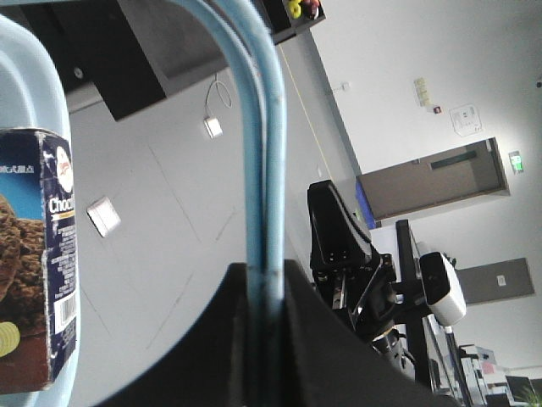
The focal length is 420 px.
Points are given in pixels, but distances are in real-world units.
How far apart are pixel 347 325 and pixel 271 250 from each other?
0.28m

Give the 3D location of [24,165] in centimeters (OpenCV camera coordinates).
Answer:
(-11.9, -1.0, 21.1)

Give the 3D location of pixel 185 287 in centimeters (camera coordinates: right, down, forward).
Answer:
(-31.2, 42.0, 172.2)

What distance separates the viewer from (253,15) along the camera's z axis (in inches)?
3.56

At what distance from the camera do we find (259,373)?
0.305 ft

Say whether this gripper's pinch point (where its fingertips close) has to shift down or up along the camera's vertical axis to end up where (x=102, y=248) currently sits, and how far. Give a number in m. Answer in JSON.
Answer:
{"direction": "down", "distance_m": 0.193}

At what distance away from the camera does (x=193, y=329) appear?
8.0 centimetres

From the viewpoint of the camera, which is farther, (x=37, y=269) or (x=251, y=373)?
(x=37, y=269)

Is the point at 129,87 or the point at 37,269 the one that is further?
the point at 129,87

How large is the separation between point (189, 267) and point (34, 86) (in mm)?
1614

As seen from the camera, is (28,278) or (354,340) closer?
(354,340)

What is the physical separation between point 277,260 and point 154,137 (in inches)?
75.08

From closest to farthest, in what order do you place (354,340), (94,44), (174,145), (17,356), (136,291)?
(354,340)
(17,356)
(94,44)
(136,291)
(174,145)

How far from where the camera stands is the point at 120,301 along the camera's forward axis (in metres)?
1.52

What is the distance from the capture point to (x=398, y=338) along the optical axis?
0.39m

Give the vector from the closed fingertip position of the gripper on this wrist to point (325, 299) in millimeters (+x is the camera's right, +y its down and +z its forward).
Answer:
(55, 69, 241)

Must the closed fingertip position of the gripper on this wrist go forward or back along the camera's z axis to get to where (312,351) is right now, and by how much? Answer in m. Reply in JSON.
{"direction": "back", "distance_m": 0.046}

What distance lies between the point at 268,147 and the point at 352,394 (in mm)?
51

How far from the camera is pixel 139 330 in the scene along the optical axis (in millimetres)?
1574

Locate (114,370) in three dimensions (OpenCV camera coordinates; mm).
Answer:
(-502, 633, 1435)

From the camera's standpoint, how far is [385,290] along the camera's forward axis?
381 millimetres

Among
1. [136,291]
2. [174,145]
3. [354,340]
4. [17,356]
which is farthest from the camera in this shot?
[174,145]

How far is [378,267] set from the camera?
37.7 centimetres

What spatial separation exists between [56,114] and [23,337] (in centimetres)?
11.7

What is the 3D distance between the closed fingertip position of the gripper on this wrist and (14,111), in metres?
0.18

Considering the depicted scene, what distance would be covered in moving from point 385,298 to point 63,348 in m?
0.27

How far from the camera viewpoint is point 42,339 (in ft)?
0.69
